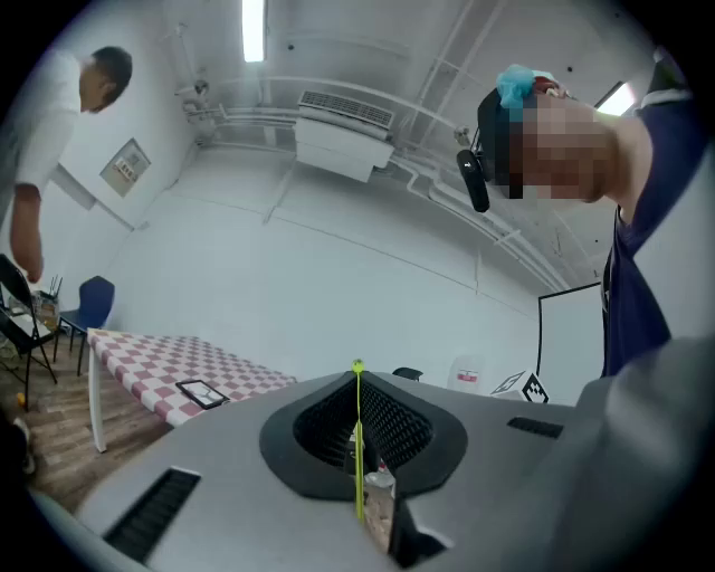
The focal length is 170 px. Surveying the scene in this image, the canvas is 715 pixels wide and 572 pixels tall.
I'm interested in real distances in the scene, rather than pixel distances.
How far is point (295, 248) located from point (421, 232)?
146.1 cm

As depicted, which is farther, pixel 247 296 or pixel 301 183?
pixel 301 183

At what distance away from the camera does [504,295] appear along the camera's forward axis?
6.496ft

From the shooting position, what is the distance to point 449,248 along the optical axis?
195.7cm

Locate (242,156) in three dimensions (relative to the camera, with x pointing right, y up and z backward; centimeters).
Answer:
(-156.9, 179.0, -170.4)

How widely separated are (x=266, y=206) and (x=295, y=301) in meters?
1.115

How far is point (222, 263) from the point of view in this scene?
4.505 ft

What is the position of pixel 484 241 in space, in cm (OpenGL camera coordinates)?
(192.3, 68.3, -215.3)

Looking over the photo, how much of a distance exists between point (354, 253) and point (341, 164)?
0.992 m

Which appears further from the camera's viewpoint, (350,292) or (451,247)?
(451,247)

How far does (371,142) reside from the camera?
1278mm

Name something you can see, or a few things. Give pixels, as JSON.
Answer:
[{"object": "stick", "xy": [359, 430]}]

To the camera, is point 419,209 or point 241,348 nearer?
point 241,348

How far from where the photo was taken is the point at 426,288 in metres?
1.732

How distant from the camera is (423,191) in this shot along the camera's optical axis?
1.612 m

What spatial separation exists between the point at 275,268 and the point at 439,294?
1712mm

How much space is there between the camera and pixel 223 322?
1253 mm

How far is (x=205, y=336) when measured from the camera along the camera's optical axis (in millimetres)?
1180
